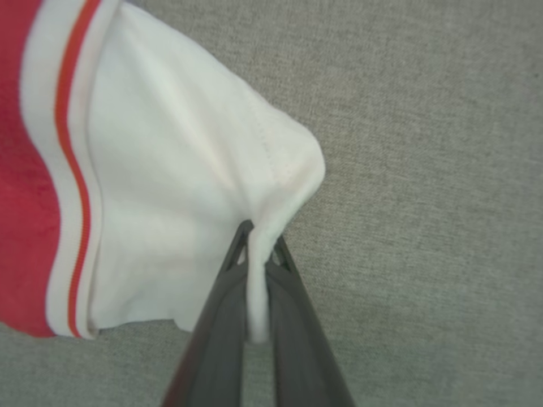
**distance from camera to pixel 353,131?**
11.0 cm

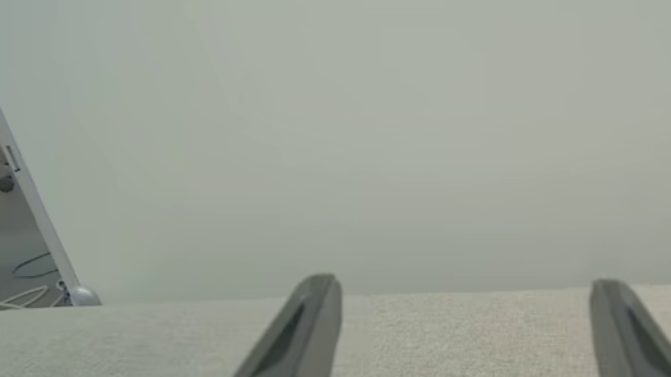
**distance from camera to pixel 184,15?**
72.6 cm

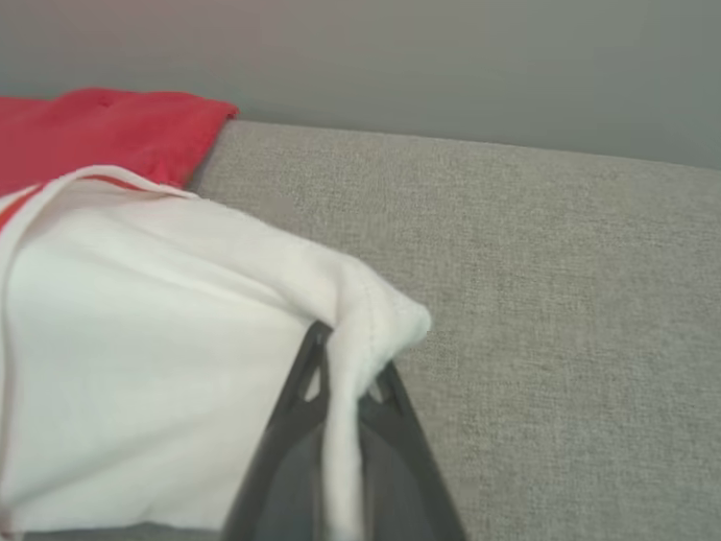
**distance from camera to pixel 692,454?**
18.1 cm

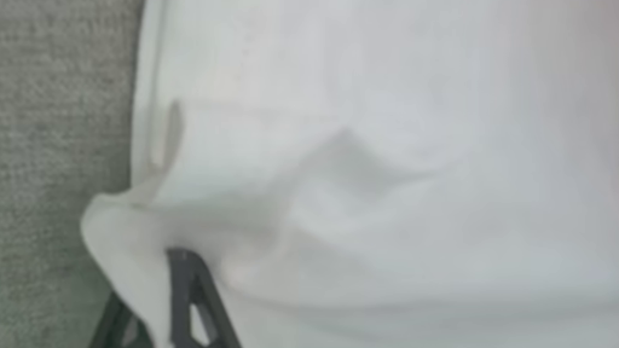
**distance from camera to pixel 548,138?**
14.4 cm

